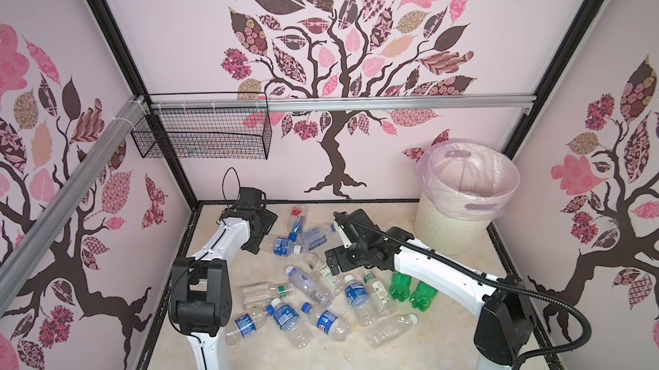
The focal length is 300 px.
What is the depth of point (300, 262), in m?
1.04
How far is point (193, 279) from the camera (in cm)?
57.3
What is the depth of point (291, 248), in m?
1.03
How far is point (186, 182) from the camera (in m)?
1.16
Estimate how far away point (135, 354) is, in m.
0.89
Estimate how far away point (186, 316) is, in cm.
53.7
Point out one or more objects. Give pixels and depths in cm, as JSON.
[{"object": "square clear bottle green ring", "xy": [257, 295], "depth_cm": 95.1}, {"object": "white ribbed waste bin", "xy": [441, 231], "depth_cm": 99.3}, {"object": "clear empty bottle white cap", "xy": [376, 334], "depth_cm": 88.1}, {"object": "black corrugated cable conduit", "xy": [406, 247], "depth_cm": 58.7}]
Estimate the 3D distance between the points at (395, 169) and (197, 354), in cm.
92.2
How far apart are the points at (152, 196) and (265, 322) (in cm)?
55.1
